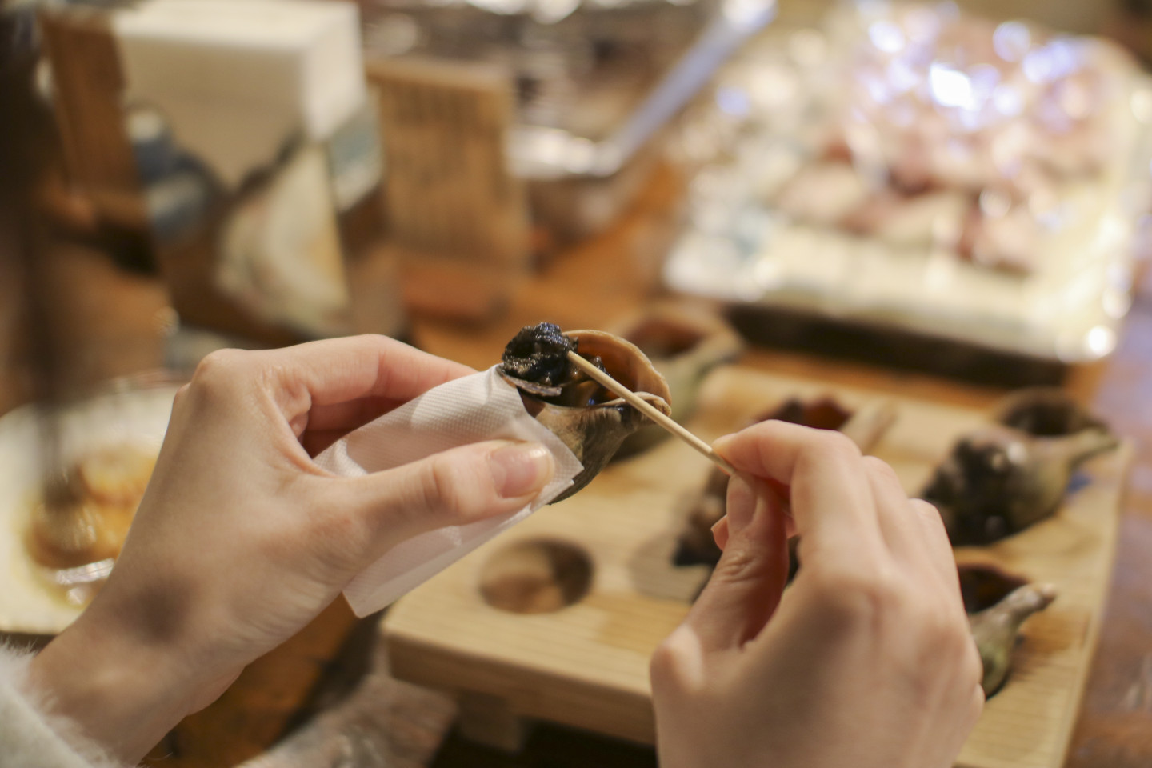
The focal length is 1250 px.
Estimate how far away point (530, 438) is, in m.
0.379
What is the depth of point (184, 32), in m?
0.561
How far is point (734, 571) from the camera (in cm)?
36.6
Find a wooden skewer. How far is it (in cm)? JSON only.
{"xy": [651, 411], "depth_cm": 36.9}
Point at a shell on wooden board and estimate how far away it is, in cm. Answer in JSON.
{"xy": [1008, 479], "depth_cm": 50.6}
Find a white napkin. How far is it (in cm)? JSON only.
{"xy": [429, 438], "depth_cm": 38.7}
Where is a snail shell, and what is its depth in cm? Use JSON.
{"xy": [598, 404], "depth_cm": 39.0}
